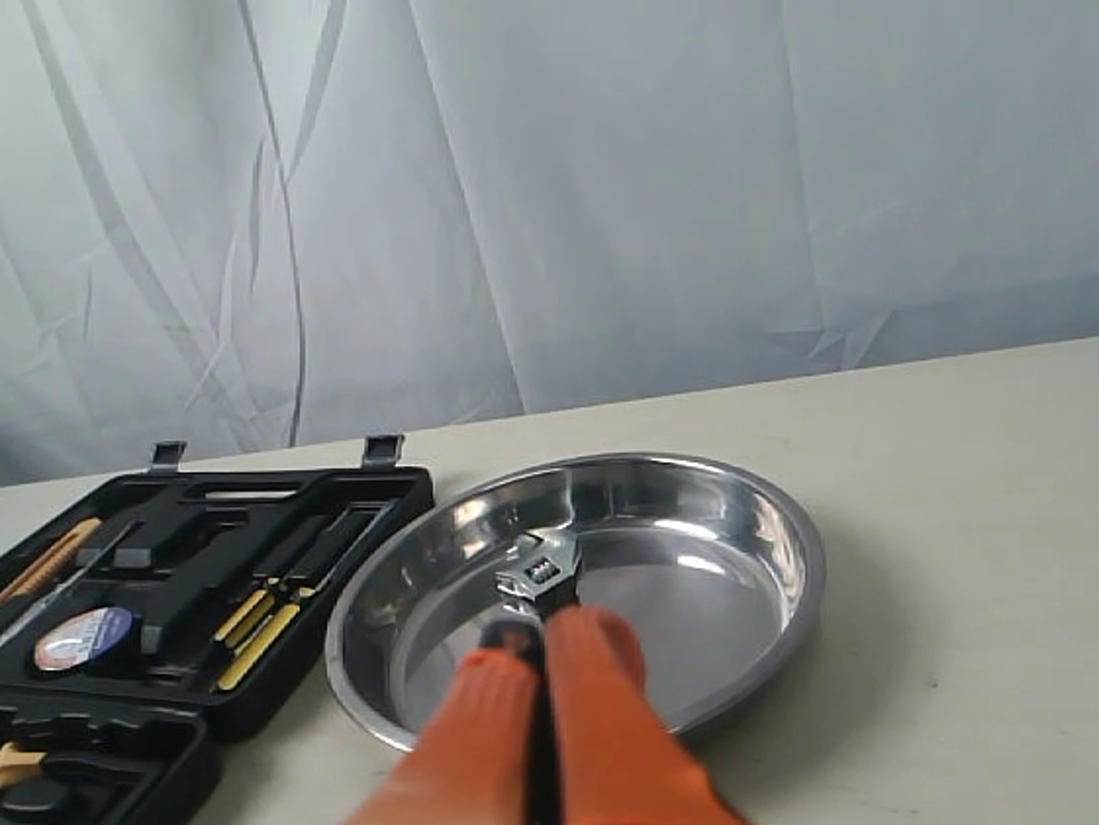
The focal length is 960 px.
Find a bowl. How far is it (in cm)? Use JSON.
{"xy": [710, 567], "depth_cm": 51.0}
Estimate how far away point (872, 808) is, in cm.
35.7
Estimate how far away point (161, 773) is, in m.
0.421
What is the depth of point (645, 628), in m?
0.481
